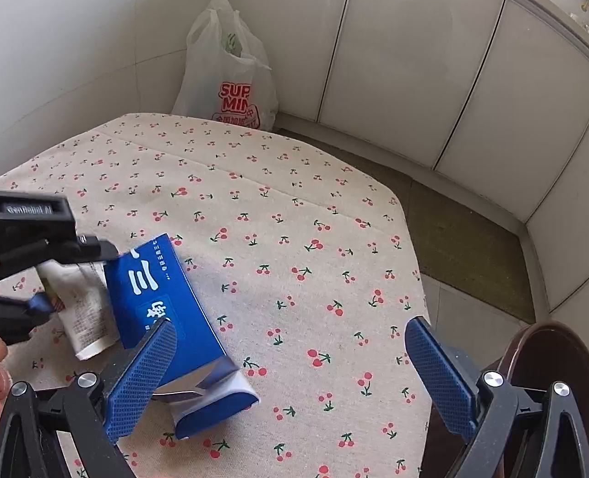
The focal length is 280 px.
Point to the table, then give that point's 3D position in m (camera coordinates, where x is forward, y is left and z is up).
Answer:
[292,237], at (0.273, 0.002, 0.001)

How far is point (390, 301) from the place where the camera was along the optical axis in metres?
0.243

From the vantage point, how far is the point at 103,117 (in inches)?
21.19

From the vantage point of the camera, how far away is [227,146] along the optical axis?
36.5 cm

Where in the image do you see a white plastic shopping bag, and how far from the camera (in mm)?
(228, 82), 672 mm

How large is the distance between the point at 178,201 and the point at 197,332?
6.79 inches

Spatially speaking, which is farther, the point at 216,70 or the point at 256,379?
the point at 216,70

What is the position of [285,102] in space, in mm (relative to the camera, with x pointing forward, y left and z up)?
(866, 29, 455)

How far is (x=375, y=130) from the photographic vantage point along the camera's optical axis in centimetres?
81.9

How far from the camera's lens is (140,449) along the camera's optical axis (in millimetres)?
126

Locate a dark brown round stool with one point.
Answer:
(584, 371)

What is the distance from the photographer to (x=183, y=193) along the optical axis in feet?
0.946

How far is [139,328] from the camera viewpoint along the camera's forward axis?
146mm

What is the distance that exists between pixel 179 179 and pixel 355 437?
309 mm

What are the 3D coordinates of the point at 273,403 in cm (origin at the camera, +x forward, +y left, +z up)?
(16.9, 1.4, -11.2)

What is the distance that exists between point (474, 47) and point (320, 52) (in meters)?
0.450

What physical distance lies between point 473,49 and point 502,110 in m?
0.193

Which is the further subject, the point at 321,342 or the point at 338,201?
the point at 338,201

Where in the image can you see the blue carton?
(169, 315)

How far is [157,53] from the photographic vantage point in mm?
583

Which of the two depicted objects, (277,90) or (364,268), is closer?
(364,268)
